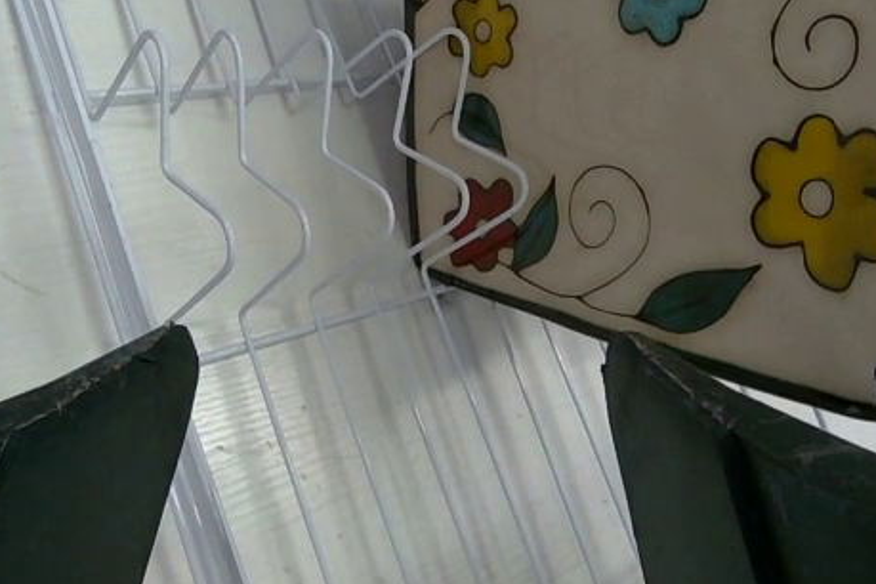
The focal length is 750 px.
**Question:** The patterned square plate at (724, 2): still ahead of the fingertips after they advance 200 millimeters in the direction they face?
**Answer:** no

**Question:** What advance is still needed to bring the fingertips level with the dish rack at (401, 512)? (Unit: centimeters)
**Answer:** 4

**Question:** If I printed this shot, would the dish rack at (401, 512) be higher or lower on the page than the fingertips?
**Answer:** lower

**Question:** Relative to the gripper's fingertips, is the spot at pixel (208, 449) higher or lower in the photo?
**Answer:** lower

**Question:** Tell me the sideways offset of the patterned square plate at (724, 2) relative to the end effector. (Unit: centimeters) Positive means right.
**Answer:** +10

